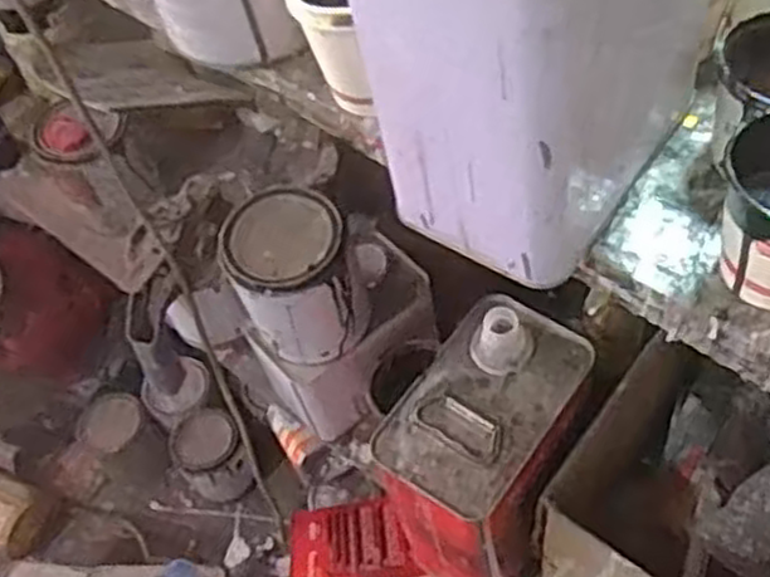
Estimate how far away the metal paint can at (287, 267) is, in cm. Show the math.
Opposite edges: (287, 187), (287, 363)
True size ≈ 15.7 cm
Apparent size = 363 - 187 = 176 px
Focal length ≈ 910 px
Depth = focal length · true size / apparent size = 910 · 15.7 / 176 = 81.2 cm
